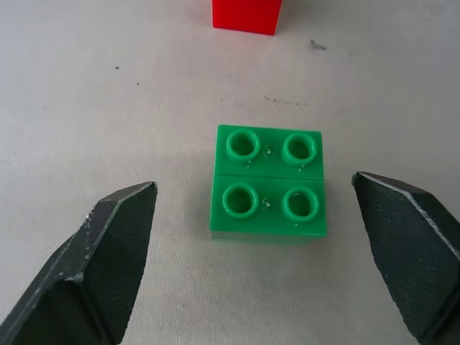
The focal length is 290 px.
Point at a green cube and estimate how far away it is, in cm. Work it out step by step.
Position in the image: (269, 198)
Endpoints: (214, 181), (323, 188)
Apparent size = √((323 - 214)² + (188 - 181)²) = 109 px
Real size ≈ 3.6 cm
Distance = focal length · real size / apparent size = 290 · 3.6 / 109 = 9.6 cm
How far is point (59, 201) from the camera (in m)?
0.117
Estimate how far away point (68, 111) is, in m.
0.131
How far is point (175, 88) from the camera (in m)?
0.136
